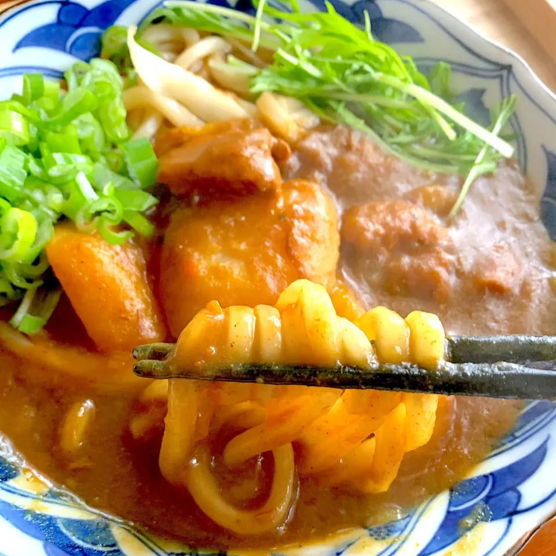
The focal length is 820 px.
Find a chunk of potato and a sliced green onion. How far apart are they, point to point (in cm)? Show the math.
Chunk of potato: pixel (106, 288), depth ≈ 19.7 cm
Sliced green onion: pixel (141, 161), depth ≈ 21.7 cm
Gap in the image plane ≈ 3.3 cm
Depth gap = 21.7 − 19.7 = 2.0 cm
Total distance = √(gap in the image plane² + depth gap²) = √(3.3² + 2.0²) = 3.9 cm
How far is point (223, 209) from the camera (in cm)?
21.4
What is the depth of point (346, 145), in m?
0.23
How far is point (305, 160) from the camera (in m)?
0.23
